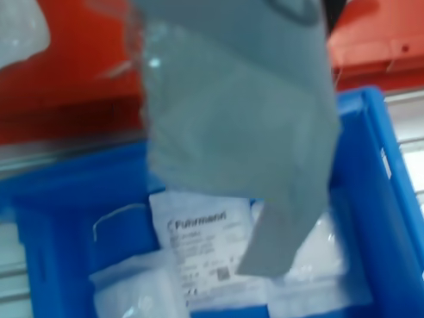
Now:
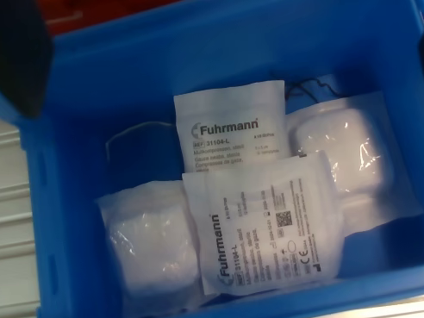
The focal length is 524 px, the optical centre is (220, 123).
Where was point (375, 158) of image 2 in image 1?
[334, 250]
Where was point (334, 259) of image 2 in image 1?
out of view
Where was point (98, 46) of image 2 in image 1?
[103, 169]
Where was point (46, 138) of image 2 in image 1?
[44, 236]
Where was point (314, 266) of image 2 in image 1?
out of view
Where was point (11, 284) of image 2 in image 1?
out of view
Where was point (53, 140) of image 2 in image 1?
[50, 238]
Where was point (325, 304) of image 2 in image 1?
out of view
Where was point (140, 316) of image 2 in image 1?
out of view
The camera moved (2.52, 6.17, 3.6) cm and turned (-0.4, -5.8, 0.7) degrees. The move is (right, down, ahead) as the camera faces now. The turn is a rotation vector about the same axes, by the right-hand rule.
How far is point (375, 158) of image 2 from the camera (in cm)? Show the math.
In image 1: (334, 250)
Lens distortion: small
Without the rotation = (334, 250) rotated by (0.4, 5.8, -0.7) degrees = (392, 248)
Shift in y = 248 - 158 = 90 px
Pixels from centre = 248 - 123 = 125 px
Depth = (focal length * move down - pixels from centre * move ahead) / shift = (524 * 6.17 - 125 * 3.6) / 90 = (3233.08 - 450) / 90 = 2783.08 / 90 = 30.9 cm
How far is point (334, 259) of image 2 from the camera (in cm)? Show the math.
In image 1: out of view, so can't triangulate
Depth by eye ≈ 29.0 cm
